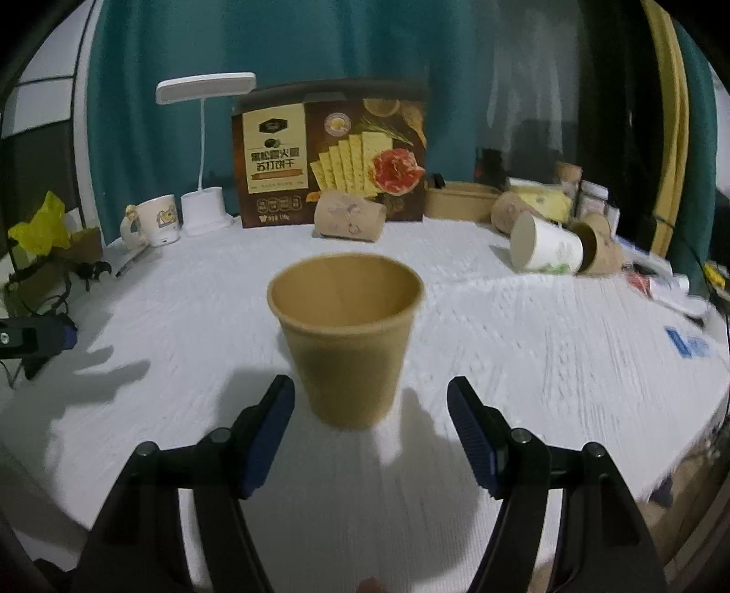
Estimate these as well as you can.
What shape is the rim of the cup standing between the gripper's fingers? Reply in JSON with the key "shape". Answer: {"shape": "round"}
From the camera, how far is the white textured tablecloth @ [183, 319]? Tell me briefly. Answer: The white textured tablecloth @ [183, 319] sits 0.23 m from the camera.
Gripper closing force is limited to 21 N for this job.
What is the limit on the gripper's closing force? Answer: 21 N
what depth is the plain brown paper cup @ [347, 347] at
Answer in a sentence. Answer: By my estimate, the plain brown paper cup @ [347, 347] is 0.10 m from the camera.
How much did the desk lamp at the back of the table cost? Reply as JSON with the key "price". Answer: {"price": "can't tell from the photo"}
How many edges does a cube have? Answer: A cube has 12 edges.
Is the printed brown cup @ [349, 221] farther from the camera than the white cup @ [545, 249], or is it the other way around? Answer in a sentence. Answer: In terms of distance to the camera, between the printed brown cup @ [349, 221] and the white cup @ [545, 249] the larger belongs to the printed brown cup.
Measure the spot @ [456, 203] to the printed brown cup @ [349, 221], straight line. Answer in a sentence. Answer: The spot @ [456, 203] and the printed brown cup @ [349, 221] are 0.23 m apart.
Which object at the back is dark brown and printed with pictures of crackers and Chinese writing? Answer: A cracker box
